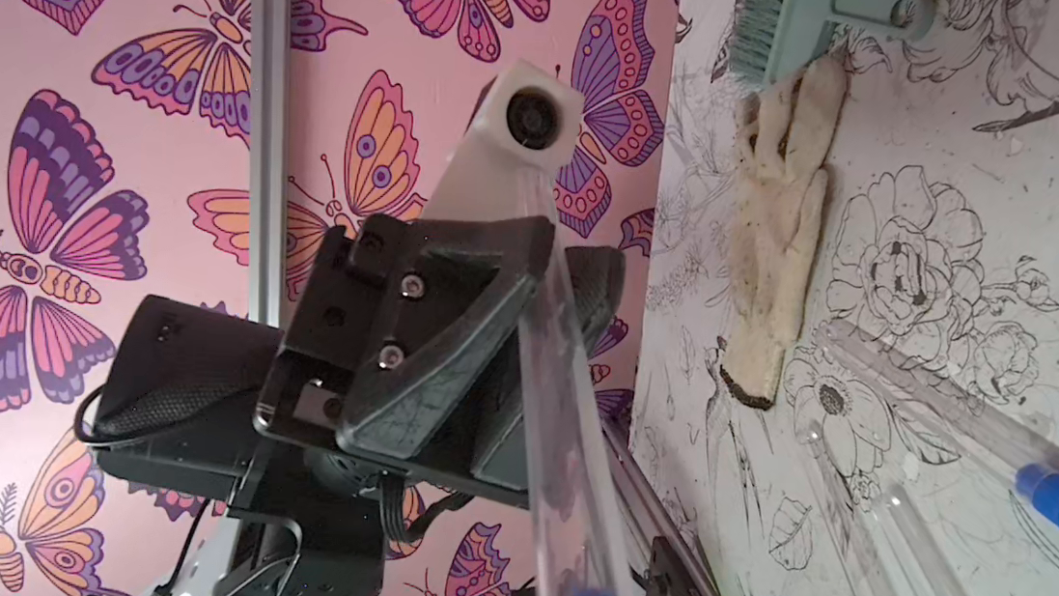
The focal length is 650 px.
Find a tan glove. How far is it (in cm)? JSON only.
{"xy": [787, 118], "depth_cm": 40.2}
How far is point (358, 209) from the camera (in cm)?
69.7
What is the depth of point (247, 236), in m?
0.68
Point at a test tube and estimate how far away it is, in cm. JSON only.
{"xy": [992, 440], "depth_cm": 26.6}
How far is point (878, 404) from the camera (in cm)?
33.8
